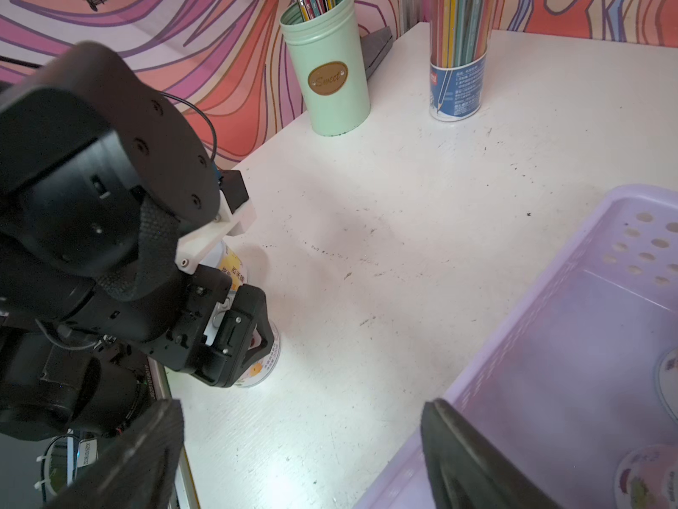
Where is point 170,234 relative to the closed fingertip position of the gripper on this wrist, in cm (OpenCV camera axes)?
(-5.7, -5.8, 1.2)

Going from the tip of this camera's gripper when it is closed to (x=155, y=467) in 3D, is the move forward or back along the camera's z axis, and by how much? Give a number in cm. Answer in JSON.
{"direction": "back", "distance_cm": 2.1}

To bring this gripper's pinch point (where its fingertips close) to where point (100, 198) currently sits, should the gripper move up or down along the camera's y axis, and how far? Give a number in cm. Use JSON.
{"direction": "up", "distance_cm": 6.9}

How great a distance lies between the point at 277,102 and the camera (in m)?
0.563

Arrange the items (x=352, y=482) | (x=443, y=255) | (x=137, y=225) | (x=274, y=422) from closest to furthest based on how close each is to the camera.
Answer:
(x=137, y=225) → (x=352, y=482) → (x=274, y=422) → (x=443, y=255)

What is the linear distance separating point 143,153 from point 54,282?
8.0 centimetres

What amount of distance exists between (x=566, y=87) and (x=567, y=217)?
0.683 feet

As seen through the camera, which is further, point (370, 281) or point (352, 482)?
point (370, 281)

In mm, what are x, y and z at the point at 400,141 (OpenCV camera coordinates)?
(88, -157, 435)

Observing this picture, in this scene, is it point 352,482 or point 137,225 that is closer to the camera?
point 137,225

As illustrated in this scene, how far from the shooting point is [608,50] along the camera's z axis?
426 mm

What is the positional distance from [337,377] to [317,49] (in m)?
0.384

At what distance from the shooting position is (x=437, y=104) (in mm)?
422

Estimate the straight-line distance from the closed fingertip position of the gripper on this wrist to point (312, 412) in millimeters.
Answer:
190

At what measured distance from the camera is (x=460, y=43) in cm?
35.1

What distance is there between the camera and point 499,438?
0.745ft

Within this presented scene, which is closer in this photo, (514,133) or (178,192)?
(178,192)

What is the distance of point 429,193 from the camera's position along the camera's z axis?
37.0 centimetres

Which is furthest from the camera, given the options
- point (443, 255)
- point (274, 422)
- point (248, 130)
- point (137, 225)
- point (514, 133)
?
point (248, 130)

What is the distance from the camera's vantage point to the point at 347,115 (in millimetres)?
461

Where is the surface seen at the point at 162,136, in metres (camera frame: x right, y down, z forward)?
(-0.069, -0.043, 0.104)

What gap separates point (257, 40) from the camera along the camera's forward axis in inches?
19.28

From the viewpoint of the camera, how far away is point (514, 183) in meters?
0.348

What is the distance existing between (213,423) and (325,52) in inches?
17.45

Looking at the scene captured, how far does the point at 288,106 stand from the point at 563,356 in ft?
1.864

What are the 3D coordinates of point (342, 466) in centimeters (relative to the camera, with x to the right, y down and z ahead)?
(0.1, 16.3, 23.7)

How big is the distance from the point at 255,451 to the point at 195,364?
127mm
